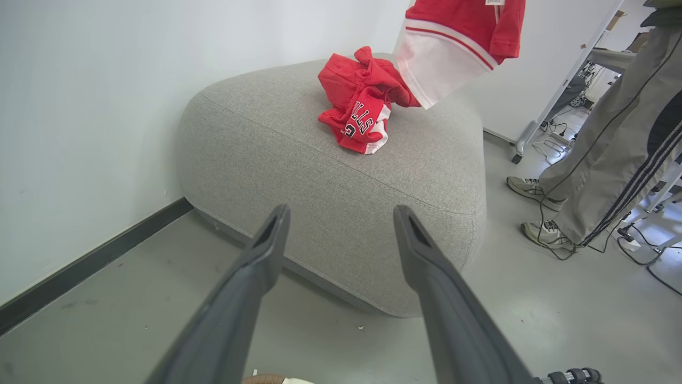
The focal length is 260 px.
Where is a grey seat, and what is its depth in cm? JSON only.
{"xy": [341, 176], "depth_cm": 37.6}
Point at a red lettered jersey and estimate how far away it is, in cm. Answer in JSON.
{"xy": [362, 101], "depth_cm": 35.5}
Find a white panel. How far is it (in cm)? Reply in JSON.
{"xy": [442, 59], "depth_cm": 37.9}
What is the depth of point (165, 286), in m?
0.48
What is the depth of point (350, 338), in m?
0.51
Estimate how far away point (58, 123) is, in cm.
31.8
